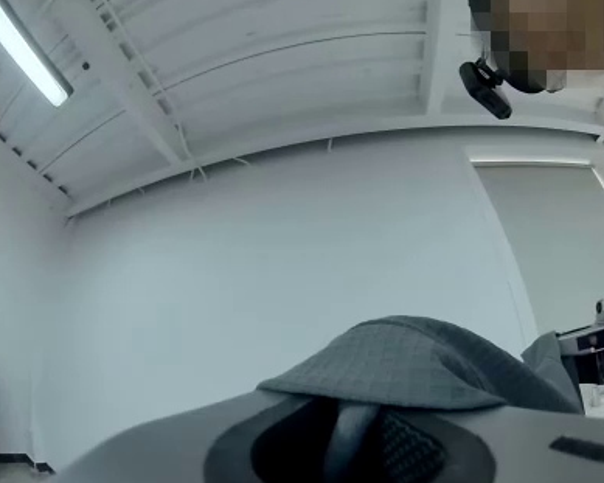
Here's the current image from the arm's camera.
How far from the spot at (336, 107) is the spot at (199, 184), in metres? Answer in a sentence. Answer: As the crow flies, the spot at (199, 184) to the spot at (336, 107) is 1.22 m.
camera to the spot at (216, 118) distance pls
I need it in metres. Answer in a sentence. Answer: Relative to the camera, the spot at (216, 118) sits at a depth of 1.65 m.
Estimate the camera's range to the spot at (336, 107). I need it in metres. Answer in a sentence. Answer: The photo places the spot at (336, 107) at a depth of 1.55 m.
